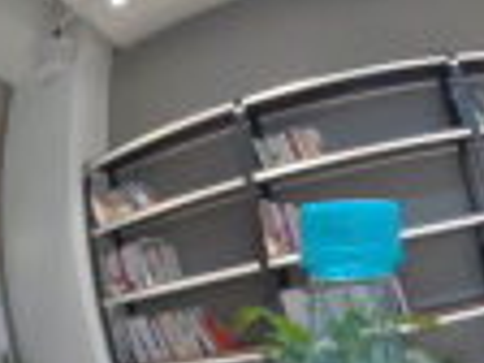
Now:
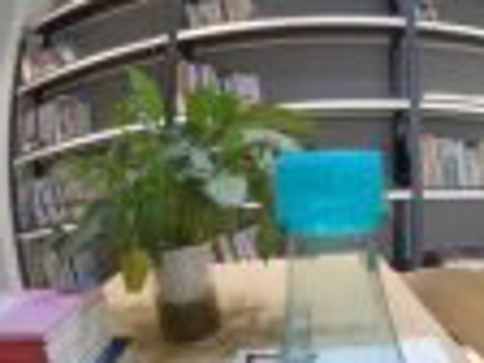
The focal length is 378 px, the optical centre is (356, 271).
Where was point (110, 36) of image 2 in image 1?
[182, 178]
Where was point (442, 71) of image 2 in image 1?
out of view
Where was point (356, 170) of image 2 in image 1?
moved
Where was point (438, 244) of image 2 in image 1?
out of view
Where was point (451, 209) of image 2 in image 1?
out of view
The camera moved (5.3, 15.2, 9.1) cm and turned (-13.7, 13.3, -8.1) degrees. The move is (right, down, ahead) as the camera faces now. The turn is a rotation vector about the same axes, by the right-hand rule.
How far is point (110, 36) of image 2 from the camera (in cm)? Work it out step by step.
In image 1: (182, 178)
Lens distortion: too large to triangulate
Depth: about 144.4 cm
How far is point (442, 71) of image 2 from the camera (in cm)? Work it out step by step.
In image 1: out of view, so can't triangulate
Depth: about 177.4 cm
